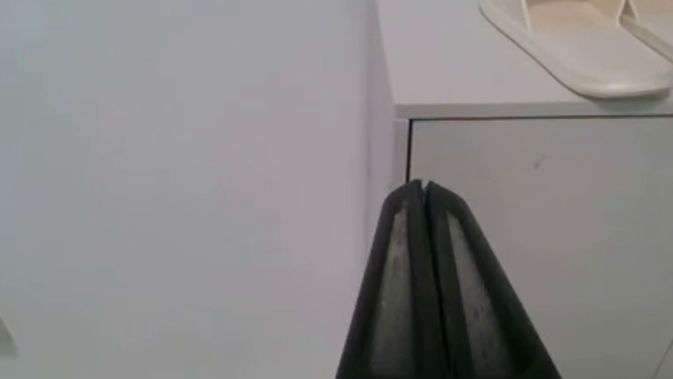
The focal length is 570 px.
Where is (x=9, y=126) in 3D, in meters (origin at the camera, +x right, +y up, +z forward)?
(-0.363, 0.069, 0.651)

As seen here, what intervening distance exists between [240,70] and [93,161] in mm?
212

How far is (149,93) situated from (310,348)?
18.22 inches

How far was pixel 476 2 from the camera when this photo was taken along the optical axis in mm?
485

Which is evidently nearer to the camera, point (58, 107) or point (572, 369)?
point (572, 369)

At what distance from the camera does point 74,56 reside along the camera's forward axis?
2.000 ft

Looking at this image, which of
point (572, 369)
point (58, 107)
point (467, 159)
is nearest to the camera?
point (467, 159)

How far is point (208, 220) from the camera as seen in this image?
0.73 metres

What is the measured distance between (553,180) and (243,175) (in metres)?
0.42

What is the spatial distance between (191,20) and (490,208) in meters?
0.38

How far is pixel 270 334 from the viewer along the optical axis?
0.86 m

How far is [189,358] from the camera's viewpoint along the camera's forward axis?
2.917ft

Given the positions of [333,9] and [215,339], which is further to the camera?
[215,339]

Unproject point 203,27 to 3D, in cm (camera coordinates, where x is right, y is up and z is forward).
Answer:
(-13.6, 16.6, 59.8)

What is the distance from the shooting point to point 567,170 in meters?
0.37

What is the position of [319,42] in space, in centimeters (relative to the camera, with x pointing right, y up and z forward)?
(-1.9, 15.5, 60.9)

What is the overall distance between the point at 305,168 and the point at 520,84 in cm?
37.4

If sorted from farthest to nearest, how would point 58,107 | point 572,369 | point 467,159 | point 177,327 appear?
point 177,327
point 58,107
point 572,369
point 467,159

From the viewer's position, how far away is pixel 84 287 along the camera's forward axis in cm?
79.2

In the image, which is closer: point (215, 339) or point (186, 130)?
point (186, 130)

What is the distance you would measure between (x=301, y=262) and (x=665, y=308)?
0.46 m

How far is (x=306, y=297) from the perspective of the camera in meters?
0.81

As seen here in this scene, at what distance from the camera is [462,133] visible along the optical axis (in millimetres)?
344
